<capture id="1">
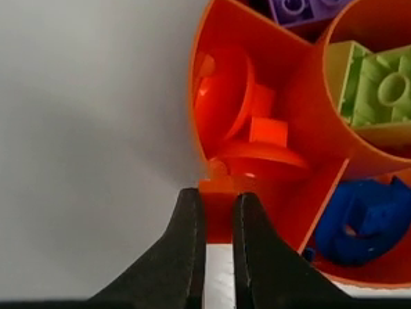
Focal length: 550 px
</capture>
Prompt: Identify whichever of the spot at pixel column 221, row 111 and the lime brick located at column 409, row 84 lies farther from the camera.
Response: The spot at pixel column 221, row 111.

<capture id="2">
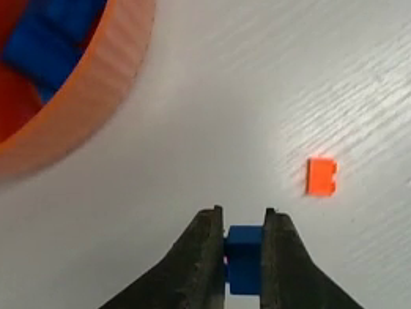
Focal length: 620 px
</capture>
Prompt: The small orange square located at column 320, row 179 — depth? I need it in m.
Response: About 0.26m.

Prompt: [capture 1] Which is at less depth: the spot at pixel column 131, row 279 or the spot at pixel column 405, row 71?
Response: The spot at pixel column 131, row 279.

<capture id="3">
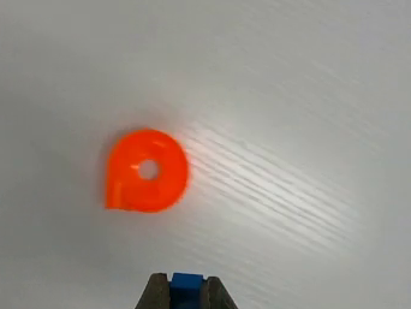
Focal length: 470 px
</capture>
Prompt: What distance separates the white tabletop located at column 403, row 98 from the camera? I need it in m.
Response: About 0.30m.

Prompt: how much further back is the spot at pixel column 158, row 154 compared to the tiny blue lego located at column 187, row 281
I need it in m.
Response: About 0.14m.

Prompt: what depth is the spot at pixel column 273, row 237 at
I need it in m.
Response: About 0.30m.

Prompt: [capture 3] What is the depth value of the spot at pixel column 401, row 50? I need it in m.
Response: About 0.30m.

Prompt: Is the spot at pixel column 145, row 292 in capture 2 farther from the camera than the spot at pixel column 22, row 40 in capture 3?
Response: No.

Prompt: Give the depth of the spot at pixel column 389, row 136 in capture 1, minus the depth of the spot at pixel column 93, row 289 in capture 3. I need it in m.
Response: -0.09m.

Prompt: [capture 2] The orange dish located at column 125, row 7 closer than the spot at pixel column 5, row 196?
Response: Yes.

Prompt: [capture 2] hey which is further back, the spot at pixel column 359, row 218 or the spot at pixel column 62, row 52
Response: The spot at pixel column 359, row 218.

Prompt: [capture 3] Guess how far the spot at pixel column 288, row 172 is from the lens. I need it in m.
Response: About 0.30m.

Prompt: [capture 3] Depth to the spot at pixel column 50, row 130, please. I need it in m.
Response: About 0.28m.

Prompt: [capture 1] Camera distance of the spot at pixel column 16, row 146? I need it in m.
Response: About 0.28m.

